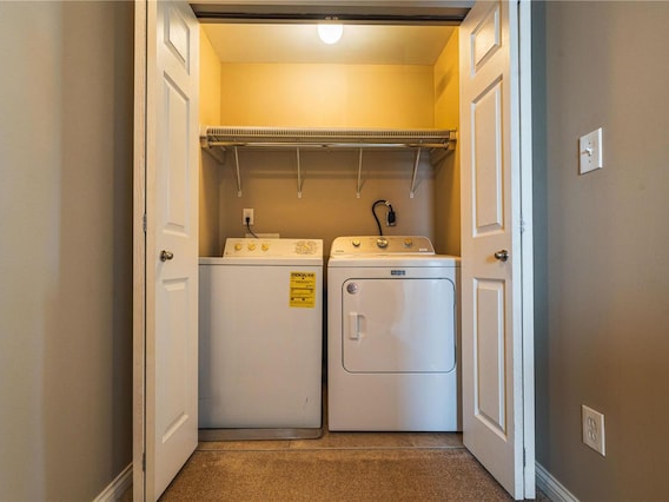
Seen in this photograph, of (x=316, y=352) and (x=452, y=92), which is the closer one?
(x=316, y=352)

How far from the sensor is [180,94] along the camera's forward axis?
4.53 feet

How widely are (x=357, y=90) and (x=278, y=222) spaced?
1102 millimetres

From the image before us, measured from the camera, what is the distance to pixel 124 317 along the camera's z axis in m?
1.25

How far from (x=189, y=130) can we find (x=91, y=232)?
2.03 feet

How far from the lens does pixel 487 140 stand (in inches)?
52.4

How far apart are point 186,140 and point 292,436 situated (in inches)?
57.0

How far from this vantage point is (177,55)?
134 cm

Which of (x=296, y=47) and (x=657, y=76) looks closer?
(x=657, y=76)

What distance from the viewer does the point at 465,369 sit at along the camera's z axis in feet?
4.93

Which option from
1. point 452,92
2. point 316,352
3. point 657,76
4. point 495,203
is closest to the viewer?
point 657,76

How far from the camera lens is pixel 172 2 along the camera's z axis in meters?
1.29

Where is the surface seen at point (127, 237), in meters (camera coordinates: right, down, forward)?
(-0.78, -0.05, 1.28)

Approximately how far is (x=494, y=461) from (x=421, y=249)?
116 centimetres

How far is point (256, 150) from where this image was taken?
2.34 meters

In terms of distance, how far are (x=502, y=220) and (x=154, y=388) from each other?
1347mm

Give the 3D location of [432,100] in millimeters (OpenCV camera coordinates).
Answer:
(707, -1083, 2433)

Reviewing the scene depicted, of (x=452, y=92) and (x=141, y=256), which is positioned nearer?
(x=141, y=256)

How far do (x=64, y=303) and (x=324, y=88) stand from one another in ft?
6.78

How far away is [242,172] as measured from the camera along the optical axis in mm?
2357

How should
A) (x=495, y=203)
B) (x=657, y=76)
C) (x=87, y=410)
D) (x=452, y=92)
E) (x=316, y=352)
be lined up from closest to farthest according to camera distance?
(x=657, y=76) → (x=87, y=410) → (x=495, y=203) → (x=316, y=352) → (x=452, y=92)

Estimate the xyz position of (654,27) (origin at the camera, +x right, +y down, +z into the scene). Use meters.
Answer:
(0.80, -0.56, 0.85)

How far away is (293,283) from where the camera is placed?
1.70 meters
